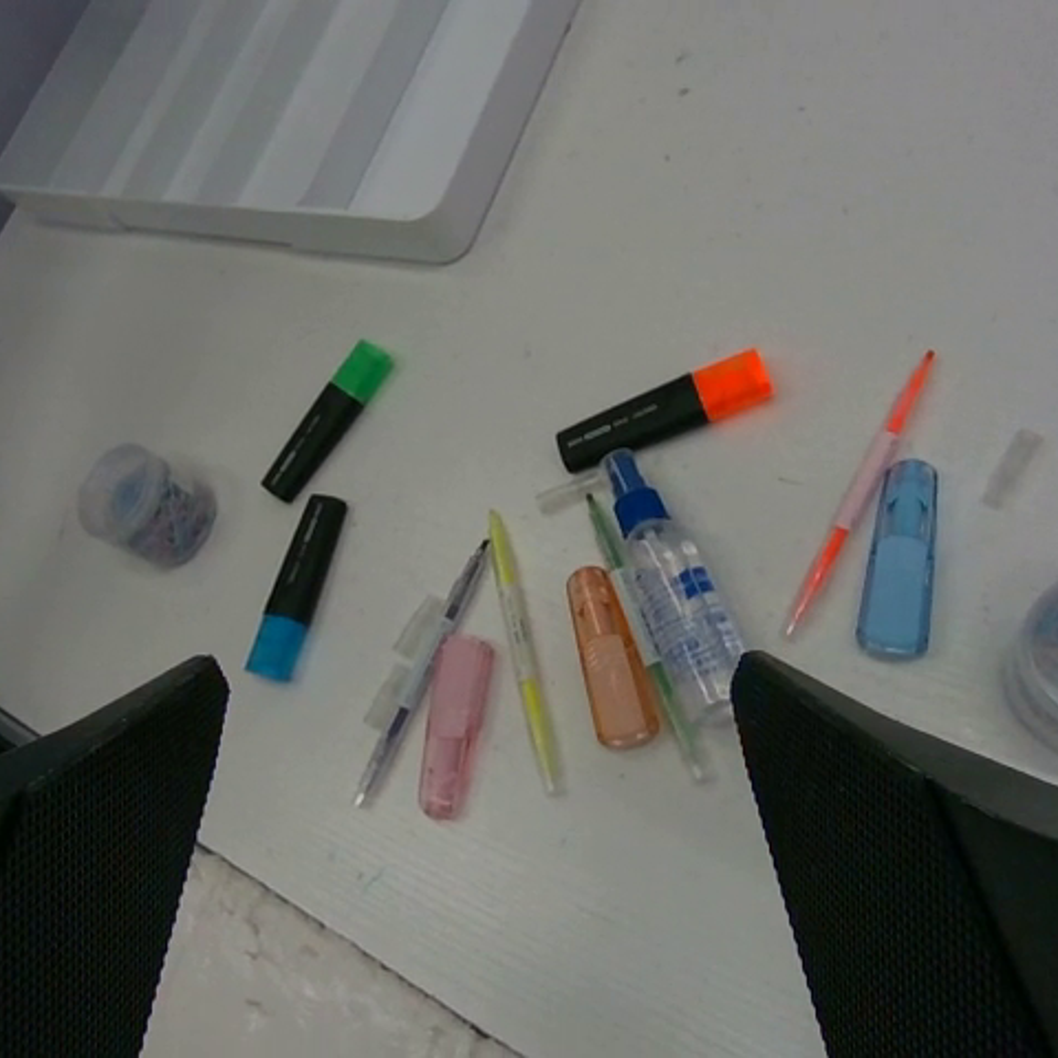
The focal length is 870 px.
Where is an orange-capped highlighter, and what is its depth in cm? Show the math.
Location: (618, 684)
Endpoints: (591, 568), (632, 746)
Apparent size = √((632 − 591)² + (746 − 568)²) = 183 px
Real size ≈ 8.4 cm
Distance from the camera = focal length × real size / apparent size = 870 × 8.4 / 183 = 39.9 cm
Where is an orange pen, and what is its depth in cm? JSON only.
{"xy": [878, 457], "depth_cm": 37.6}
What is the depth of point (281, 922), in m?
0.414
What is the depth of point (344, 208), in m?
0.566
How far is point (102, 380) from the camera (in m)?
0.617
